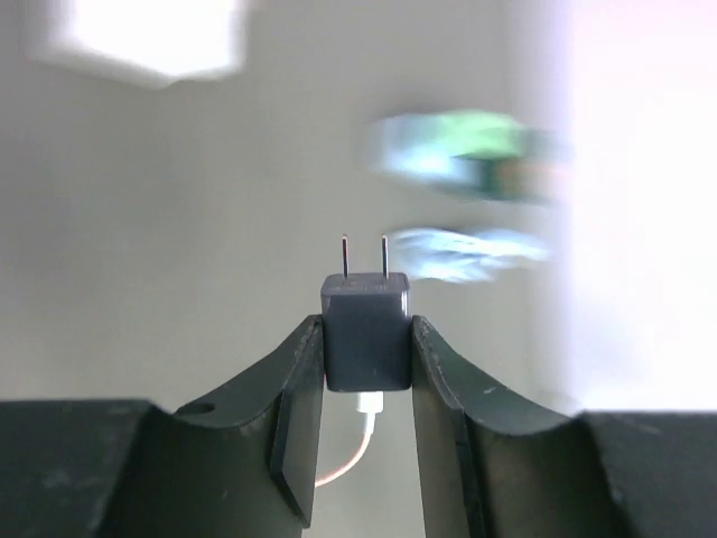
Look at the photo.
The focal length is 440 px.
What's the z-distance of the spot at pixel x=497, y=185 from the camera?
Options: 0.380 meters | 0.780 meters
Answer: 0.380 meters
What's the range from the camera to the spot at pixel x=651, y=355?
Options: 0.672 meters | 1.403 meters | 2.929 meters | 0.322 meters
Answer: 0.672 meters
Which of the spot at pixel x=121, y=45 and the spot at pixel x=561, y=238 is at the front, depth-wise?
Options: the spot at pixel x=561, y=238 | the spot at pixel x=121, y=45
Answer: the spot at pixel x=121, y=45
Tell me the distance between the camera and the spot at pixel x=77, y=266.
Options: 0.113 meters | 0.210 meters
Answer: 0.210 meters
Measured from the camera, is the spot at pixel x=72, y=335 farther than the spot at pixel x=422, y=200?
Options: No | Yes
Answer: No
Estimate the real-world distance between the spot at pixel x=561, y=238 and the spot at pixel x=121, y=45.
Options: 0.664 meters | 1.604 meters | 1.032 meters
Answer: 0.664 meters
